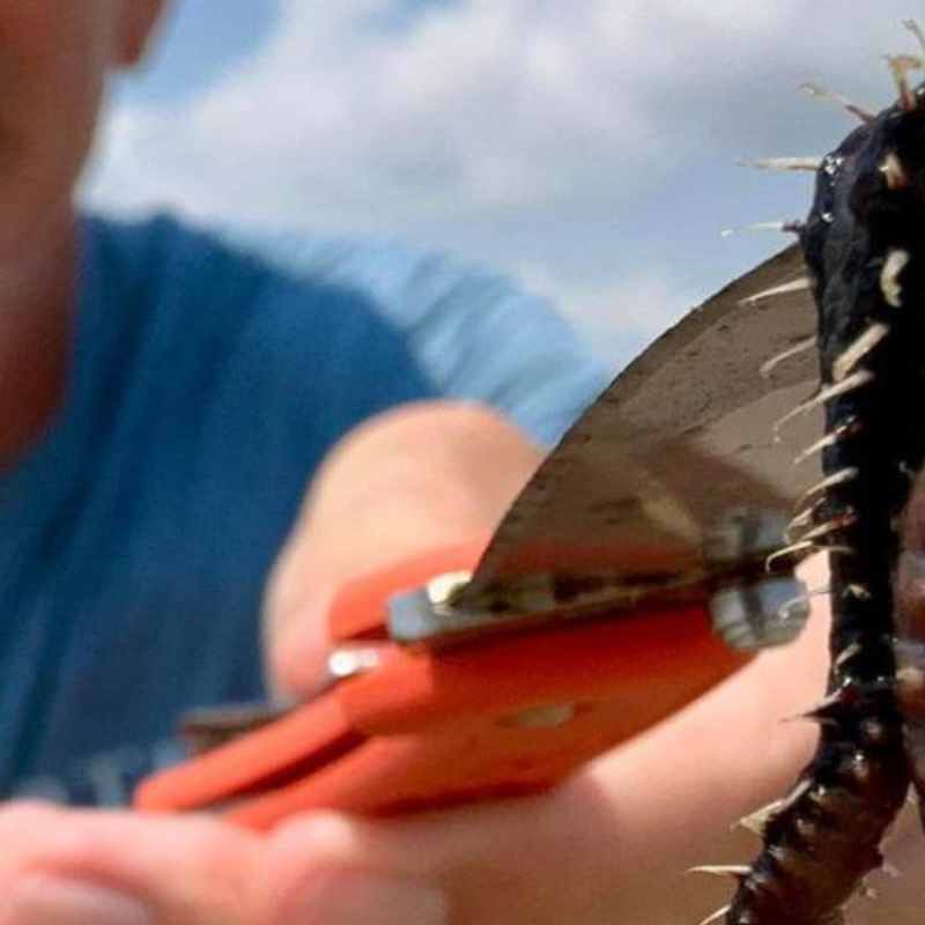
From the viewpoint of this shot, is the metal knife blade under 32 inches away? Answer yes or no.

Yes

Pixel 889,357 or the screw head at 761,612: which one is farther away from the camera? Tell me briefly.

the screw head at 761,612

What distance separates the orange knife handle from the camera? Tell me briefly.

Looks like 16.2 inches.

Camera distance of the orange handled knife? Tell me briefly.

Estimated at 15.8 inches.

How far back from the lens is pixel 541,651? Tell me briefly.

The camera is 15.9 inches from pixel 541,651.

